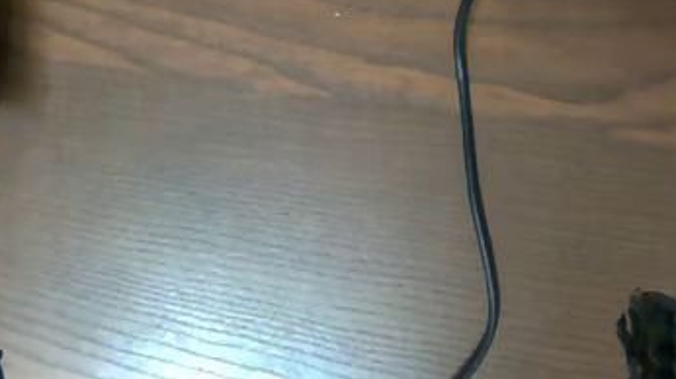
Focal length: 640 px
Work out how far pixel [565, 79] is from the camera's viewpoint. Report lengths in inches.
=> About 13 inches
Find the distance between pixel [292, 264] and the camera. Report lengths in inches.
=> About 14 inches
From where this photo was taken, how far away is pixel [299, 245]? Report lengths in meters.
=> About 0.34 meters
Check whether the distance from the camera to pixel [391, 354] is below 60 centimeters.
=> Yes
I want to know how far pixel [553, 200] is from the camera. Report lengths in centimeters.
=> About 33 centimeters
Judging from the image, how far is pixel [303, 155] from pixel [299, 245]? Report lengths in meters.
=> About 0.05 meters
